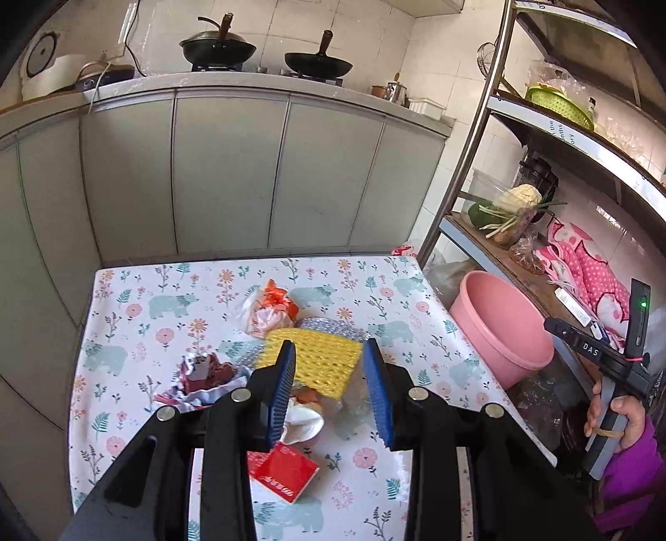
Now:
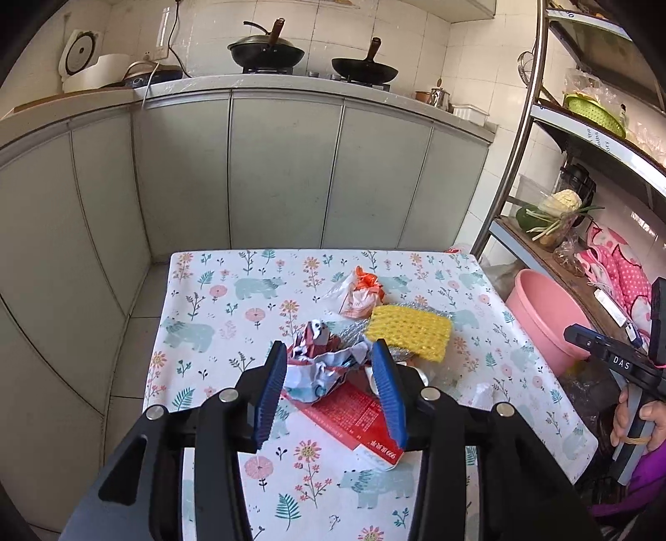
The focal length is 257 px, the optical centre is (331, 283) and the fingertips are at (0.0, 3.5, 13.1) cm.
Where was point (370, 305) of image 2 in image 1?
[276, 325]
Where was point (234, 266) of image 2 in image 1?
[151, 282]
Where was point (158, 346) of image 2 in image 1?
[79, 369]
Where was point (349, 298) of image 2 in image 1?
[252, 317]
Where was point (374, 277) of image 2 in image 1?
[283, 293]
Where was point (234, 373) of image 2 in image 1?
[143, 397]
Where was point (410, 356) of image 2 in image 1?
[303, 390]
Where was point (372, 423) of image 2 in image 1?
[265, 460]
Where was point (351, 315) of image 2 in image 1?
[258, 335]
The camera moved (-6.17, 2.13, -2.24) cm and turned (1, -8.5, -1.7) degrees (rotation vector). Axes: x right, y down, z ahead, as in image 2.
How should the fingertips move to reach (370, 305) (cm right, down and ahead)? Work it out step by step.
Match in image 1: (276, 325)
Lens distortion: small
With the camera's turn undone = (276, 325) rotated by (-1, 8.5, 1.7) degrees = (314, 328)
Disparity in x = 314 - 370 = -56 px
Pixels from centre = 314 - 331 = -17 px
Depth = (focal length * move right - pixels from centre * move ahead) / disparity = (257 * (-6.17) - (-17) * (-2.24)) / (-56) = (-1585.69 - 38.08) / (-56) = -1623.77 / (-56) = 29.0 cm
Right of the camera = (x - centre x) * depth / focal length = (370 - 331) * 29.0 / 257 = 4.4 cm
Down from the camera = (y - centre y) * depth / focal length = (305 - 283) * 29.0 / 257 = 2.5 cm
From the fingertips = (right, down, depth) - fingertips = (4.4, 2.5, 29.0) - (0.0, 3.5, 13.1) = (4.4, -1.0, 15.9) cm
Is that point where the fingertips would close? no
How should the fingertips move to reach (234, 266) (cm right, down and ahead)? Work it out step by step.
Match in image 1: (151, 282)
Lens distortion: too large to triangulate
Estimated depth: about 32.8 cm
Right of the camera: about -12.9 cm
Down from the camera: about -2.3 cm
From the fingertips = (right, down, depth) - fingertips = (-12.9, -2.3, 32.8) - (0.0, 3.5, 13.1) = (-12.9, -5.8, 19.7) cm
Is that point where the fingertips would close? no
